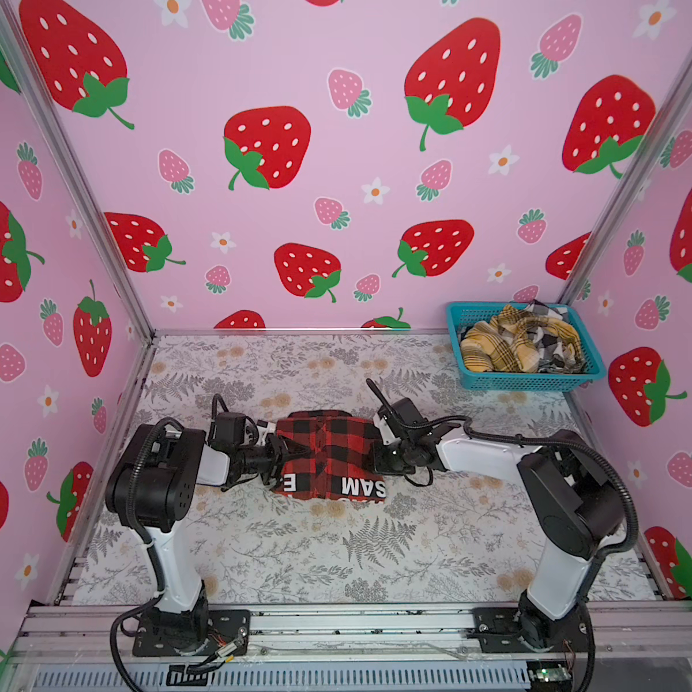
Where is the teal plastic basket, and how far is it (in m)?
(499, 347), 1.058 m
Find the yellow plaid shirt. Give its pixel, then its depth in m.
(504, 343), 1.059 m
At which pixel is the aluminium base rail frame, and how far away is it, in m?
(44, 648), 0.744 m
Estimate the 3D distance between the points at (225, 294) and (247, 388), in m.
0.28
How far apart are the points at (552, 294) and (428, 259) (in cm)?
38.2
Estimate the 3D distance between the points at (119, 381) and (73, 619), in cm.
57.7
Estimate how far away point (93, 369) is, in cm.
100.7
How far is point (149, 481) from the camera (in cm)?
52.5
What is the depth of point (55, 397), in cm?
85.7
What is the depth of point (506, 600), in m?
0.79
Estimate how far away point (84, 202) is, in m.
0.92
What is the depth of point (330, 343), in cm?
121.4
